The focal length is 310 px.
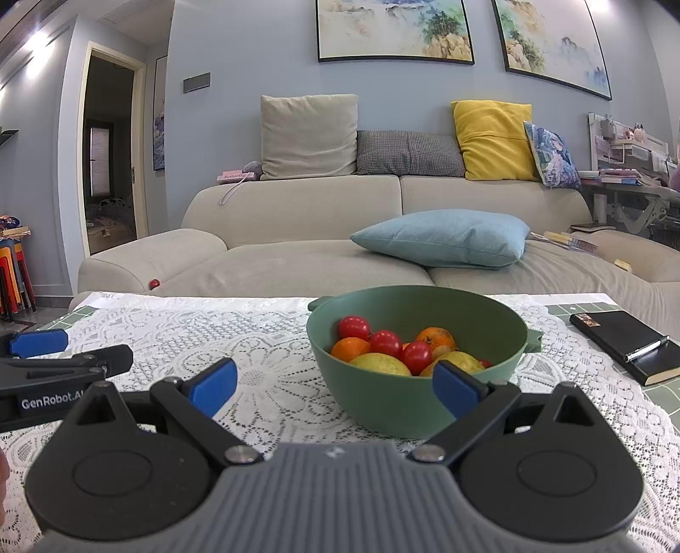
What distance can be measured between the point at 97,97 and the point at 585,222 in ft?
17.083

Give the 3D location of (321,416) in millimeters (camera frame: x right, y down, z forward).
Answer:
(-13, 118, 274)

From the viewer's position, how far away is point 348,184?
1.307 meters

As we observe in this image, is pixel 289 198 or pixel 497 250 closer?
pixel 497 250

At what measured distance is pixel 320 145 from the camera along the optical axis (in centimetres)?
132.7

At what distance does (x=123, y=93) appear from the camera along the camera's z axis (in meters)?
2.862

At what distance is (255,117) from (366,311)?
1.439m

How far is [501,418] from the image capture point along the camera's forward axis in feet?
0.225

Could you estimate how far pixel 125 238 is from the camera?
3015 mm

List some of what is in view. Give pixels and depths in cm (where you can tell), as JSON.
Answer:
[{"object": "pen", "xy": [646, 349]}, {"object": "green bowl", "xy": [382, 400], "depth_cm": 20.4}, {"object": "blue cushion", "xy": [442, 237], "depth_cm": 74.4}, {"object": "beige sofa", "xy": [297, 255], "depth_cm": 88.7}, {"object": "lace-covered table", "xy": [264, 382]}]

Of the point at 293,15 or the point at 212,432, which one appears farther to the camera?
the point at 293,15

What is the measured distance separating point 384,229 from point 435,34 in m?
1.241

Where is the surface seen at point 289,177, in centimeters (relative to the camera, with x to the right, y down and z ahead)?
(-20.9, -48.6, 135.6)

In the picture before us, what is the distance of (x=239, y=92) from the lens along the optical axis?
1375 millimetres

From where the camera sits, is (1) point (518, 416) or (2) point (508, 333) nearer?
(1) point (518, 416)

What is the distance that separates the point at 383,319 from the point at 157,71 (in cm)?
331.8

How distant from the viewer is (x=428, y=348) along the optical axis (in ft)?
0.905

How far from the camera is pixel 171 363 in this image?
362 mm
